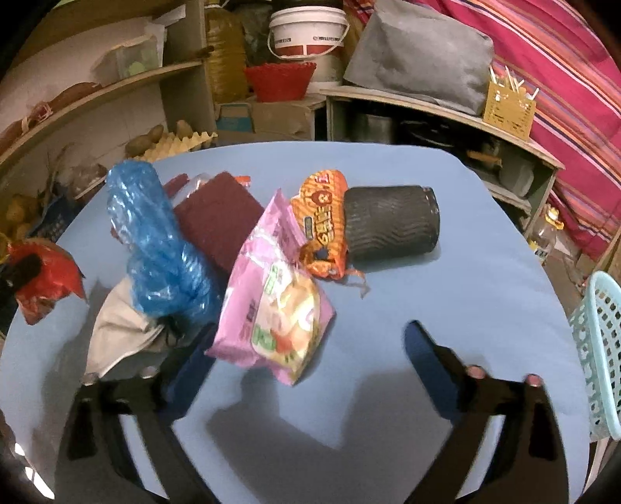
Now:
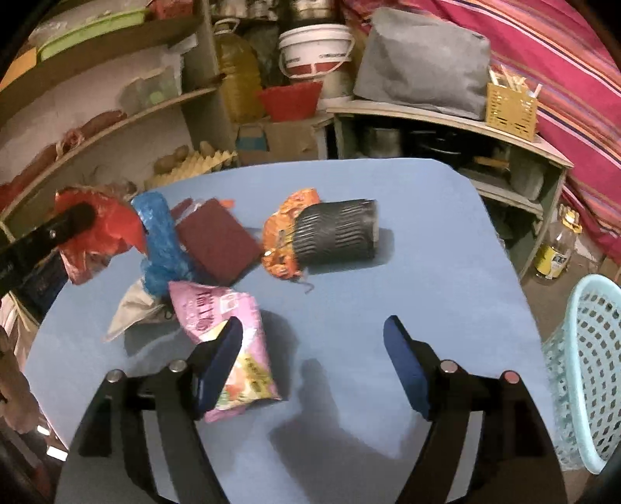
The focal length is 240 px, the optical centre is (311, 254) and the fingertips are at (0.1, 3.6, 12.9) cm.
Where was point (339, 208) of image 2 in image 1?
[396, 194]
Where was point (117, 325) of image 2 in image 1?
[96, 355]
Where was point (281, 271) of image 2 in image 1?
[326, 271]
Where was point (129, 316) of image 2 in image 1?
[112, 343]
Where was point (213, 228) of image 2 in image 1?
[229, 210]
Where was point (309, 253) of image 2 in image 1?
[369, 247]
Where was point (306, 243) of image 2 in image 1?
[365, 235]
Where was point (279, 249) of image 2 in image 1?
[311, 242]
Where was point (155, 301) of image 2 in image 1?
[150, 323]
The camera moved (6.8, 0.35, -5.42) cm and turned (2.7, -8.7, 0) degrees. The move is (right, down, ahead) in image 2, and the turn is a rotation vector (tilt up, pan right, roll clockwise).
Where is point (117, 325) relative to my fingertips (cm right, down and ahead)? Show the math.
Same point in image 1: (96, 355)
Lens distortion: too large to triangulate
Depth ≈ 16.8 cm
Right of the camera ≈ -19.0 cm
Down from the camera ≈ 6.9 cm
Offset = (right, down, depth) - fingertips = (-19.0, 6.9, 16.8) - (0.1, 3.6, 12.9) = (-19.1, 3.3, 3.9) cm
Between the fingers? no
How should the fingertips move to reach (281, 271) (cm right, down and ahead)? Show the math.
Same point in image 1: (326, 271)
Lens distortion: small
Without the rotation = (326, 271) rotated by (-2.7, 8.7, 0) degrees = (363, 283)
Parallax in x = 363 - 281 = 82 px
Pixels from centre = 363 - 311 = 52 px
Depth = (focal length × move right - pixels from centre × move ahead) / parallax = (240 × 6.8 - 52 × (-5.42)) / 82 = (1632 - (-281.84)) / 82 = 1913.84 / 82 = 23.3 cm
Right of the camera = (x - centre x) × depth / focal length = (281 - 311) × 23.3 / 240 = -2.9 cm
Down from the camera = (y - centre y) × depth / focal length = (271 - 254) × 23.3 / 240 = 1.7 cm
Offset = (right, down, depth) - fingertips = (-2.9, 1.7, 23.3) - (0.1, 3.6, 12.9) = (-3.0, -1.9, 10.4) cm
Between the fingers? no
